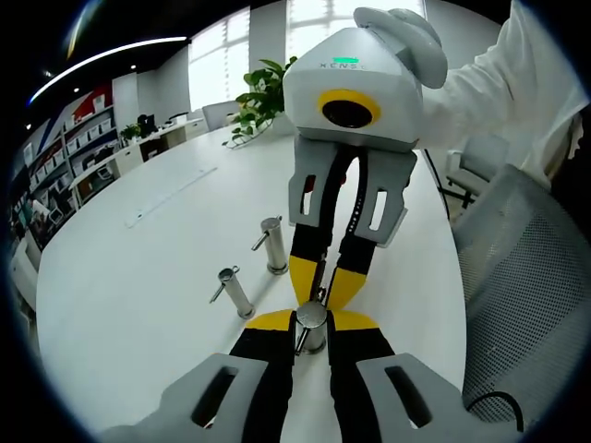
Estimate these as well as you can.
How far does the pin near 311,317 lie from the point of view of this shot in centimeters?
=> 11.7 cm from the camera.
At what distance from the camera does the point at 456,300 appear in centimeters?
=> That's 17.3 cm.
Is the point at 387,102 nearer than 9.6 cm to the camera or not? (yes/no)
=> yes
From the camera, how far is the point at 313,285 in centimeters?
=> Looks like 13.0 cm.
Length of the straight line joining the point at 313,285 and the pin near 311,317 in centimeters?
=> Just about 2.2 cm.
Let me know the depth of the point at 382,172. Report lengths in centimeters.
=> Roughly 11.3 cm.
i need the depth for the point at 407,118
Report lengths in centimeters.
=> 6.9 cm, roughly.
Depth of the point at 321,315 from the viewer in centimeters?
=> I'd say 11.8 cm.
